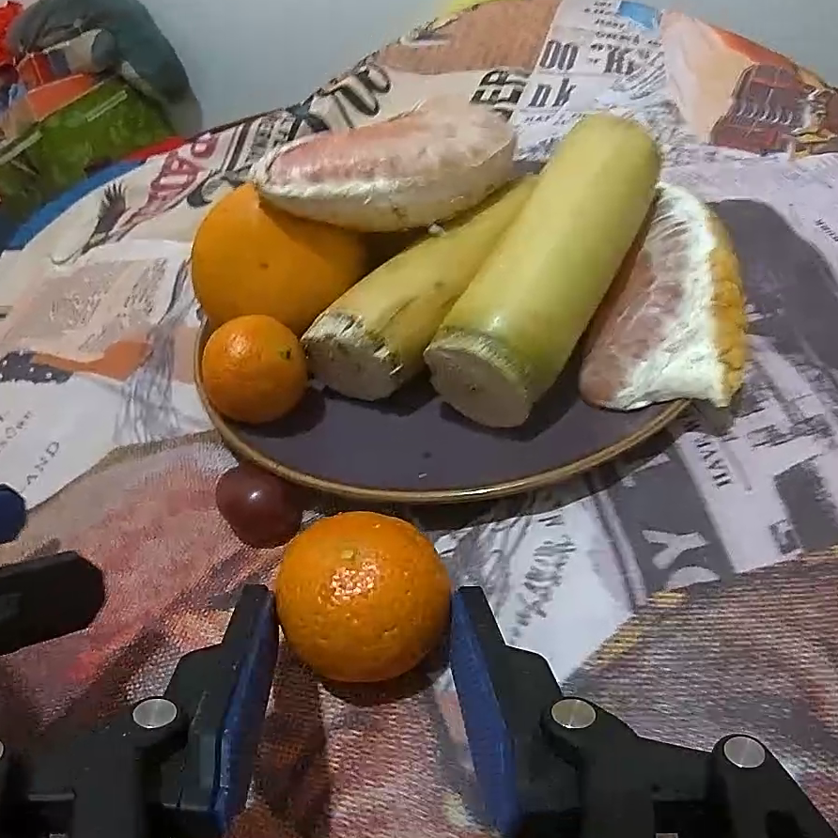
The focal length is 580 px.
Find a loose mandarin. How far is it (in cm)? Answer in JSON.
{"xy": [365, 596], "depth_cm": 11.2}
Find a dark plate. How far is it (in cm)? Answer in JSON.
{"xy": [431, 457], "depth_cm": 16.2}
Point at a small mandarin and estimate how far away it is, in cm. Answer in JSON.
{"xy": [255, 368], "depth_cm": 16.5}
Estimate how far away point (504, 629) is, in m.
0.125
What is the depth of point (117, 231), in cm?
35.4
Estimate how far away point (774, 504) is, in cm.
12.0
